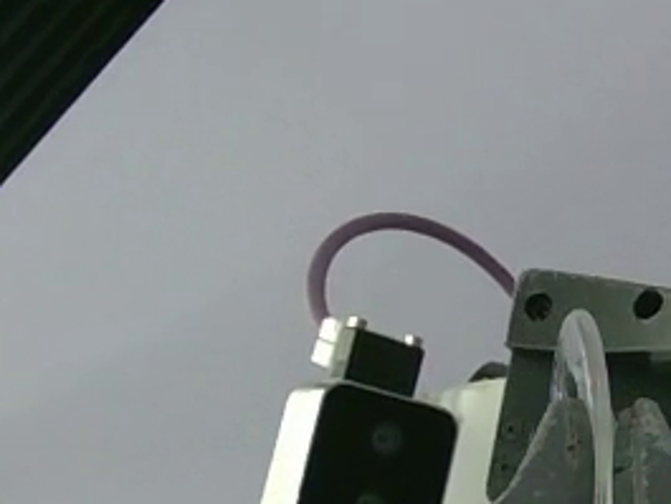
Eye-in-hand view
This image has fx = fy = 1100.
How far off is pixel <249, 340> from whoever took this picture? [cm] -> 94.4cm
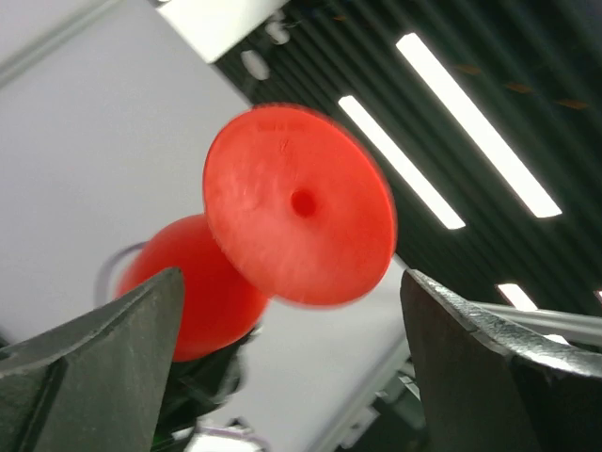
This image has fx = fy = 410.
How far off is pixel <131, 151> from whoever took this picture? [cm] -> 86.5cm
